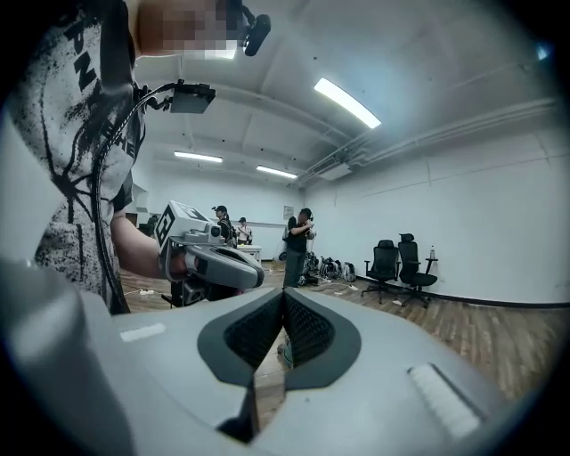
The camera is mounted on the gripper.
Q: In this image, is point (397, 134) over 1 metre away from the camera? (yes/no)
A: Yes.
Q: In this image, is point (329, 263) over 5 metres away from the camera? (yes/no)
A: No.
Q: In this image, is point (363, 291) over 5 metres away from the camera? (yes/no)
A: No.
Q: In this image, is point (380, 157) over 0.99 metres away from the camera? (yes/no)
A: Yes.
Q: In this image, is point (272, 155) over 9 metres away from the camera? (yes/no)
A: No.
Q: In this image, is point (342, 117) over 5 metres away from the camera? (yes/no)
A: No.
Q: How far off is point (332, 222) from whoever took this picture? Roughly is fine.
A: 4.1 metres.
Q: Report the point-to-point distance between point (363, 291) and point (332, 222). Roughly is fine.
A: 2.4 metres.
